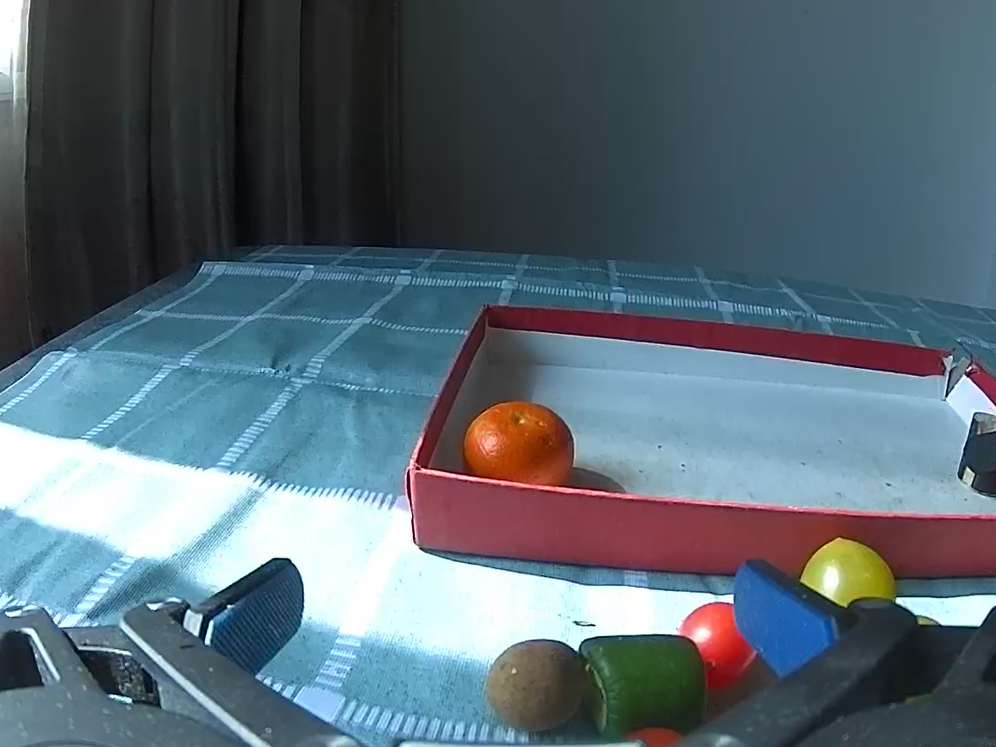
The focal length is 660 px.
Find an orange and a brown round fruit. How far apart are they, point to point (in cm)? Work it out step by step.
Orange: at (519, 443), depth ≈ 24.7 cm
Brown round fruit: at (533, 682), depth ≈ 15.7 cm
Gap across the image ≈ 5.6 cm
Depth gap = 24.7 - 15.7 = 9.0 cm
Straight-line distance = sqrt(gap across the image^2 + depth gap^2) = sqrt(5.6^2 + 9.0^2) = 10.6 cm
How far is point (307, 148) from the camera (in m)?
1.096
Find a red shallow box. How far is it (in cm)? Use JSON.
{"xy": [750, 531], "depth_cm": 21.3}
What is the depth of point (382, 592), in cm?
21.2
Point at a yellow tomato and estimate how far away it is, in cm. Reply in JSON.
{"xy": [845, 572], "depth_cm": 18.6}
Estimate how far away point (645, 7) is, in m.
1.053
